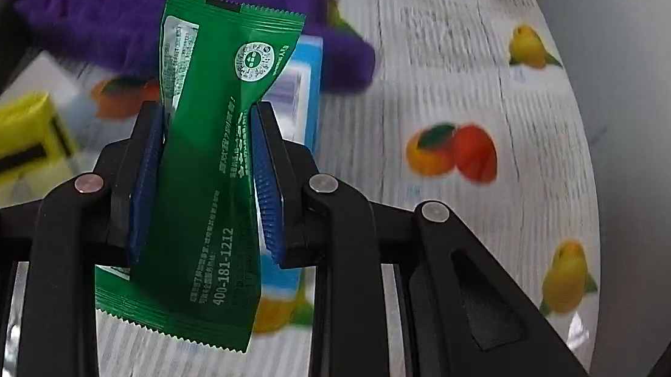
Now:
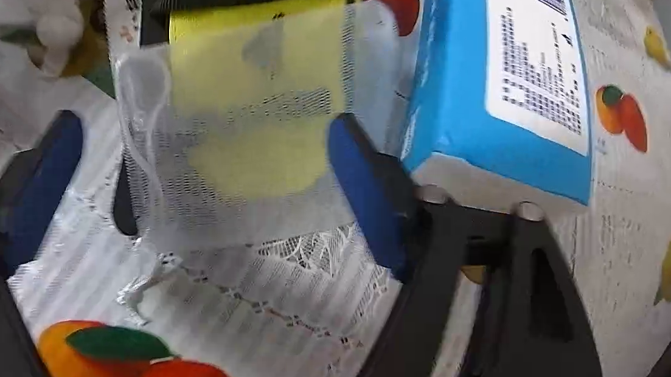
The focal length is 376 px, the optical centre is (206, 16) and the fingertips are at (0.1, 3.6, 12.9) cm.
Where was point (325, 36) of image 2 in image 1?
[52, 180]
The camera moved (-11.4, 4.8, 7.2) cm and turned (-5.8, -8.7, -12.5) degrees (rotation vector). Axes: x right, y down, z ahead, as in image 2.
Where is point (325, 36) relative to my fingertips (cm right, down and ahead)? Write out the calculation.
Match in image 1: (52, 180)
Lens distortion: too large to triangulate
Depth ≈ 13.0 cm
Right of the camera ≈ 4.3 cm
Down from the camera ≈ 0.7 cm
From the fingertips = (right, down, depth) - fingertips = (4.3, 0.7, 13.0) - (0.1, 3.6, 12.9) = (4.2, -2.9, 0.1) cm
Would closing now pinch that exact spot? no
